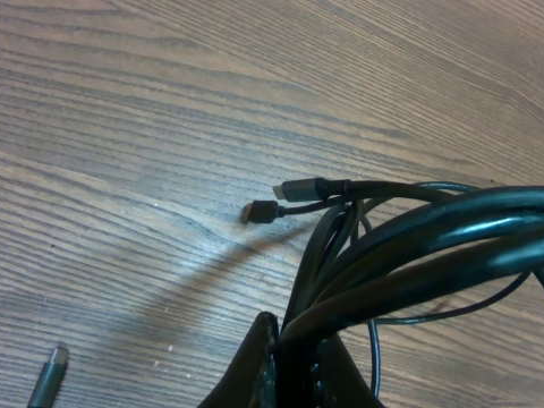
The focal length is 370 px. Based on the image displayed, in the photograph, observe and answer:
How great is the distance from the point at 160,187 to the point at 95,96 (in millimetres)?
71

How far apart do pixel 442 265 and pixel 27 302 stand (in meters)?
0.223

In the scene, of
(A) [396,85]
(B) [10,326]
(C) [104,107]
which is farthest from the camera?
(A) [396,85]

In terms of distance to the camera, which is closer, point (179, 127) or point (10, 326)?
point (10, 326)

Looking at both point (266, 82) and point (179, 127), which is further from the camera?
point (266, 82)

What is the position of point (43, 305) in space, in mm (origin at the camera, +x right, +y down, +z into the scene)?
(-125, 56, 211)

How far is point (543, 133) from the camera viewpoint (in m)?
0.360

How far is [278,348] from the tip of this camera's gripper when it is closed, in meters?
0.019

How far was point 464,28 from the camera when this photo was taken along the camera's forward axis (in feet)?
1.178

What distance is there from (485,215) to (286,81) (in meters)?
0.237

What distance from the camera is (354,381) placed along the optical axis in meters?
0.061

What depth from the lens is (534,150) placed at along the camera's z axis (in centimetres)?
35.0

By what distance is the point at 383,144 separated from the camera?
0.299m

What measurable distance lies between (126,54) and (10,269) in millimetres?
150

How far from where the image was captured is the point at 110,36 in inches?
10.07

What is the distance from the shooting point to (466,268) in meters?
0.059

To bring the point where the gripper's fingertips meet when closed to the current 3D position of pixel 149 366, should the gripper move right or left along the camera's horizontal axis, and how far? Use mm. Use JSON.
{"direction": "left", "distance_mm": 77}

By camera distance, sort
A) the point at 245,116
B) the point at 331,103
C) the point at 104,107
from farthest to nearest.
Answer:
the point at 331,103, the point at 245,116, the point at 104,107

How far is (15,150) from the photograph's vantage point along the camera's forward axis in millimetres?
225

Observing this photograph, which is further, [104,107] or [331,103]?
[331,103]

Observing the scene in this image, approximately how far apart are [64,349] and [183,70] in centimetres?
18.9

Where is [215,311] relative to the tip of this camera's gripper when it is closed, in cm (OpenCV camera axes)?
(-4.2, 3.3, 14.0)

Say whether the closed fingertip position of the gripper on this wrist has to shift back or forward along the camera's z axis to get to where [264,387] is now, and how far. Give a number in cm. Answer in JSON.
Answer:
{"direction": "back", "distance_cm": 3.2}

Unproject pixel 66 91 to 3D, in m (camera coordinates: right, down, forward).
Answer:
(-0.128, -0.071, 0.240)

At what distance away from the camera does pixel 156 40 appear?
0.265 m

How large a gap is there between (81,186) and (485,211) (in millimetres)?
223

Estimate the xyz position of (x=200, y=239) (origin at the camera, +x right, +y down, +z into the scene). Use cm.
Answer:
(-4.6, 2.3, 24.2)
